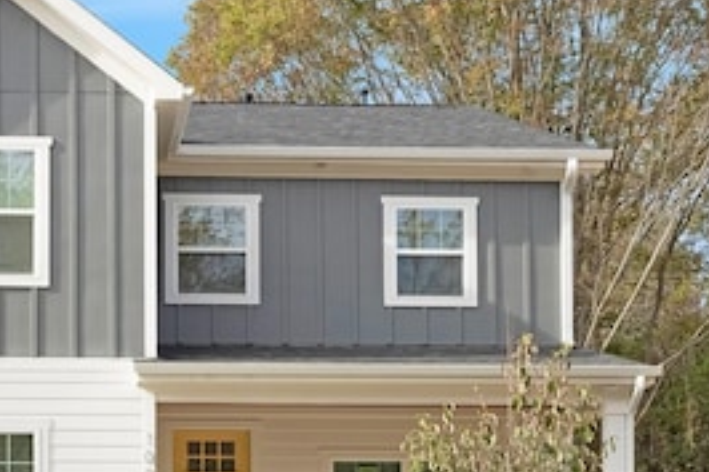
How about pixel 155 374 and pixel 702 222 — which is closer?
pixel 155 374

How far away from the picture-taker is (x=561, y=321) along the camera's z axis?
27579 mm

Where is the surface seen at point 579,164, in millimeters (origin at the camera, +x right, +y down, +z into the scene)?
(2576, -825, 27574)

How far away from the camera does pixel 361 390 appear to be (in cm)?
2574

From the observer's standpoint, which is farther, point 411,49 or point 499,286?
point 411,49

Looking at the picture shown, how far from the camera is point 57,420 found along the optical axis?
24.9 meters

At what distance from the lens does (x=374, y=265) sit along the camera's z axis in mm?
27501

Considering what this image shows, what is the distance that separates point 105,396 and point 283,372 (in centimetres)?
190

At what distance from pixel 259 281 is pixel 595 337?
44.4ft

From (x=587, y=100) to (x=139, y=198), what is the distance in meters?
15.6

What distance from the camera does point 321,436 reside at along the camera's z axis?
27.2m

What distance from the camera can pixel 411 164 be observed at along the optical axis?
27.6 m

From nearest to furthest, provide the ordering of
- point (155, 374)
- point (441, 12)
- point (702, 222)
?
point (155, 374)
point (441, 12)
point (702, 222)

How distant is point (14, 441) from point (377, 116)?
7471 millimetres

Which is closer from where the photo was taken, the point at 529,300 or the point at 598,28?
the point at 529,300

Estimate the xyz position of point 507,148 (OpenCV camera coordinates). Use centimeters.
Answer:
(176, -101, 2763)

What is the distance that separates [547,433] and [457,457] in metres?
0.84

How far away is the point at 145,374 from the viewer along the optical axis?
81.2ft

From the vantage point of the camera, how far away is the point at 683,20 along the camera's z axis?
39.2 metres

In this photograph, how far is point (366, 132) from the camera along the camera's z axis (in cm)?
2876

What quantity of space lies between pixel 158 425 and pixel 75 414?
82.1 inches

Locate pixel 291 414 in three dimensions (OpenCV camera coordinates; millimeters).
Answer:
(-709, 2022, 27077)

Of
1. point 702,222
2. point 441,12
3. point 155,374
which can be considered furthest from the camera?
point 702,222
